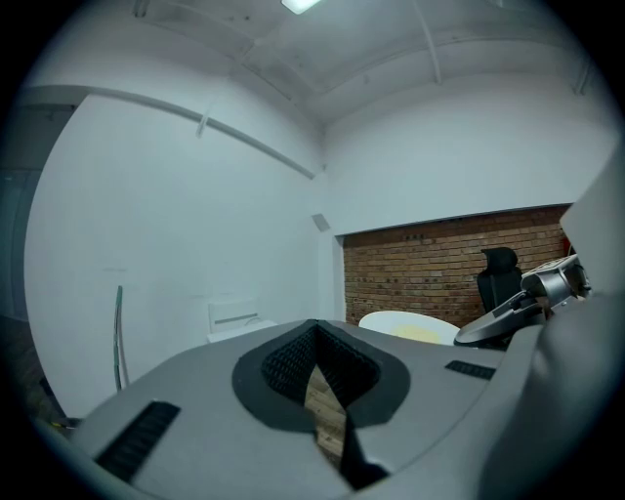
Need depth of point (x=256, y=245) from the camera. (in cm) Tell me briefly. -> Measured from the camera, point (x=256, y=245) is 105.6 centimetres away.
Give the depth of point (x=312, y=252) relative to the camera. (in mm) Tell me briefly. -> Point (x=312, y=252) is at a depth of 1549 millimetres.
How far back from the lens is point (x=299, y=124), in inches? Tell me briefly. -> Relative to the camera, point (x=299, y=124) sits at a depth of 56.1 inches.
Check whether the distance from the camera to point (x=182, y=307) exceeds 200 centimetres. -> No
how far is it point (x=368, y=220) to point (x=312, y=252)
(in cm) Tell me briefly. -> Straight-line distance, point (x=368, y=220) to point (x=312, y=252): 66.3 centimetres.
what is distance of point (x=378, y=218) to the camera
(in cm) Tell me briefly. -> Relative to the camera, point (x=378, y=218) sits at a depth of 131.6 centimetres.
